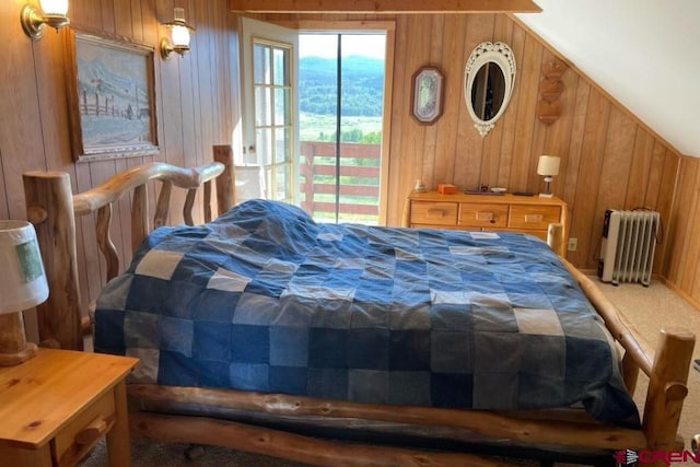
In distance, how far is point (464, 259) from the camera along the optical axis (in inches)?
90.7

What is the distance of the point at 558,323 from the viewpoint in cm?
164

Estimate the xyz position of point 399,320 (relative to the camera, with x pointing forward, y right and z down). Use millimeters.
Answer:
(1657, 169, 298)

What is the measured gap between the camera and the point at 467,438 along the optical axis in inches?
66.9

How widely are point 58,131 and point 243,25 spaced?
74.9 inches

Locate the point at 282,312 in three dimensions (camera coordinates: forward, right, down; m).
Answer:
(1.69, -0.23, 0.27)

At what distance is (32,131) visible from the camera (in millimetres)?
1830

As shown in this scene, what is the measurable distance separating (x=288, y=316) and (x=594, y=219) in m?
3.41

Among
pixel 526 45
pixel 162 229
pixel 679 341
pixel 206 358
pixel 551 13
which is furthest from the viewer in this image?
pixel 526 45

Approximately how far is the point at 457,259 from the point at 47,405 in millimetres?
1694

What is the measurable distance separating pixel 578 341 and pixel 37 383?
1611mm

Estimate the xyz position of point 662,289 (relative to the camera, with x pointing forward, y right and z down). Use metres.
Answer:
(3.88, 2.49, 0.44)

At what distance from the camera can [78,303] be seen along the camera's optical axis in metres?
1.68

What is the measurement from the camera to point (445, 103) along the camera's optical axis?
411 centimetres

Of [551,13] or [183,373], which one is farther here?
[551,13]

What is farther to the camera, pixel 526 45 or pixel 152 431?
pixel 526 45

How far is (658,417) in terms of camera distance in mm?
1492

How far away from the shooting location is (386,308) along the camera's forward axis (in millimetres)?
1699

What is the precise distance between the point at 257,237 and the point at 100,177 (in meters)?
0.77

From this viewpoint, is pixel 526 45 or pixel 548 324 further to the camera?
pixel 526 45

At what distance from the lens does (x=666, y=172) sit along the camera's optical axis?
3979 millimetres

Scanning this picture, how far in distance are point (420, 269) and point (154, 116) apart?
1.64 metres

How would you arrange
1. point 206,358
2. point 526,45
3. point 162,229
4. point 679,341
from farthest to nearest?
point 526,45, point 162,229, point 206,358, point 679,341
